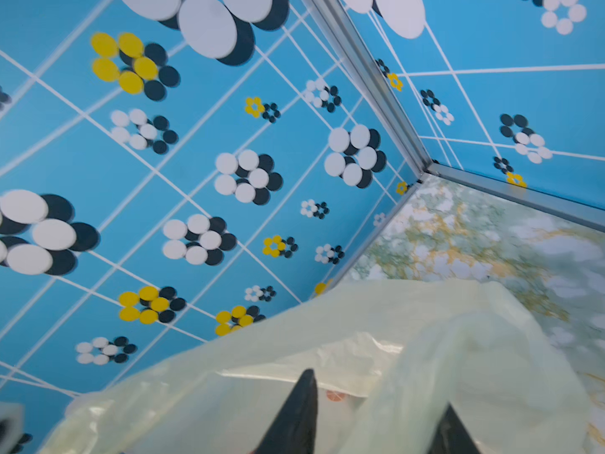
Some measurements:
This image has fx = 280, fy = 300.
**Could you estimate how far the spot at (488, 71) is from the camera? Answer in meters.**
0.314m.

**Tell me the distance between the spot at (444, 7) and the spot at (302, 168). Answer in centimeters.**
34.8cm.

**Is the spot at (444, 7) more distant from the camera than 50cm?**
No.

